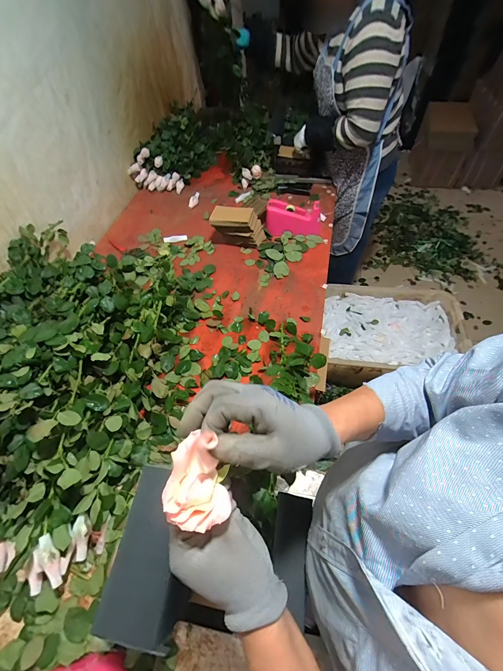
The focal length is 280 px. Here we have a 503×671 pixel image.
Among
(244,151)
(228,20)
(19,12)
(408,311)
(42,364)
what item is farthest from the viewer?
(408,311)

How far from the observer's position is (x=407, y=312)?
4.958 ft

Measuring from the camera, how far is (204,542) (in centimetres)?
25.6

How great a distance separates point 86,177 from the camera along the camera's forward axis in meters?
1.069

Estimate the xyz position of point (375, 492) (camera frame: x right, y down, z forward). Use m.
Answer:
(0.128, 0.162, 0.294)

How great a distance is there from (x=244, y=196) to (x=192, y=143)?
46.9 centimetres

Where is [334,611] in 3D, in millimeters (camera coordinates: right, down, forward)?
(88, 292, 301)

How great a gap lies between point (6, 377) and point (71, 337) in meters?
0.151

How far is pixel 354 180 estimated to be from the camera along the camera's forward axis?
1219mm

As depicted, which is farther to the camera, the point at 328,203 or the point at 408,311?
the point at 408,311

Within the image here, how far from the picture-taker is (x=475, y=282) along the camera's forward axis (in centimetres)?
202.1

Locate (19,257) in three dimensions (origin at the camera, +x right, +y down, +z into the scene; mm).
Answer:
(-663, -223, 810)

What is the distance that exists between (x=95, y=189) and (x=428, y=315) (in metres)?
1.668

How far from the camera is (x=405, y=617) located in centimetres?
19.8

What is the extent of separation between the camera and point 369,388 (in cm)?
36.2

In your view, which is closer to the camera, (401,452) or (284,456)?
(284,456)

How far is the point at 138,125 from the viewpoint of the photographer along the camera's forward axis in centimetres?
129.4

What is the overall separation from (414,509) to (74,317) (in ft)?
2.660

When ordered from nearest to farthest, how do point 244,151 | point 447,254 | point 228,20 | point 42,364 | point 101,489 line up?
point 101,489 < point 42,364 < point 228,20 < point 244,151 < point 447,254

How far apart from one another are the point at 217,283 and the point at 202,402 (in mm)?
729

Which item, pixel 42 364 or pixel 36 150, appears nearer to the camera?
pixel 42 364

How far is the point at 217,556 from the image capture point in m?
0.246

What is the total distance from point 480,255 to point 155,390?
259.5cm
